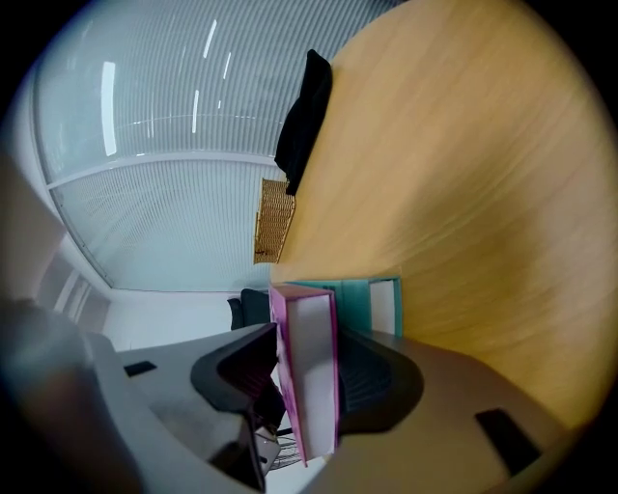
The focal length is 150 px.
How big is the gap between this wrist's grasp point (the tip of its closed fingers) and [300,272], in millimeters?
198

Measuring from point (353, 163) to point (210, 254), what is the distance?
944 millimetres

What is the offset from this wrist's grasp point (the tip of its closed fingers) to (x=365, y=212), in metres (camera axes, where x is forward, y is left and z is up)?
(0.028, -0.061, 0.090)

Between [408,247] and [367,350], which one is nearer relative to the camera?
[367,350]

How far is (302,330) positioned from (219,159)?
69.3cm

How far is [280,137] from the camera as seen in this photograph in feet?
1.087

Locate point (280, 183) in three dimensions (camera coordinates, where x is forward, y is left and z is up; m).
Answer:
(0.376, 0.081, 0.183)

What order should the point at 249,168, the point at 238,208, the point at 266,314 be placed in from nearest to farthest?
the point at 249,168 < the point at 238,208 < the point at 266,314

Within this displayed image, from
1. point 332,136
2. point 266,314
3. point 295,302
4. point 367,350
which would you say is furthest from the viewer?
point 266,314

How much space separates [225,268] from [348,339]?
3.445 feet

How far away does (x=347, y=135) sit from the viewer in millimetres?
155

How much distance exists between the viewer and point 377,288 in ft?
0.319

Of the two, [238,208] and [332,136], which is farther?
[238,208]

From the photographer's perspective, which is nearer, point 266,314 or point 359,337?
point 359,337

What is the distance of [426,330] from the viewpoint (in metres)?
0.074

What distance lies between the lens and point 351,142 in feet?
0.489

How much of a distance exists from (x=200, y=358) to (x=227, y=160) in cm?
68.9

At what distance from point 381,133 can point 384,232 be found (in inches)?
3.68

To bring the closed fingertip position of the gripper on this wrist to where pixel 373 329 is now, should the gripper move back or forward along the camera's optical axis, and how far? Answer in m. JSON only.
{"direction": "back", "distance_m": 0.022}

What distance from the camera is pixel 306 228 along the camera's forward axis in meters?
0.279

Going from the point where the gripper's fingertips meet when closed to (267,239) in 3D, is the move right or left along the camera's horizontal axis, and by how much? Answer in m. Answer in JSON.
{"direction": "left", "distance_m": 0.120}

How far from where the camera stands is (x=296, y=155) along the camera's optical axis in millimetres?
294

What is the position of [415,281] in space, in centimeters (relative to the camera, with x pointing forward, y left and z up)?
(8.6, -7.2, -2.1)

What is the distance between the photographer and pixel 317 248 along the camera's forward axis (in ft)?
0.768

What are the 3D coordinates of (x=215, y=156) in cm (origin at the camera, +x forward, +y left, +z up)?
(46.9, 37.8, 37.7)

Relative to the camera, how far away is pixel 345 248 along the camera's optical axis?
165 mm

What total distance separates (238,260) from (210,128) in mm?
741
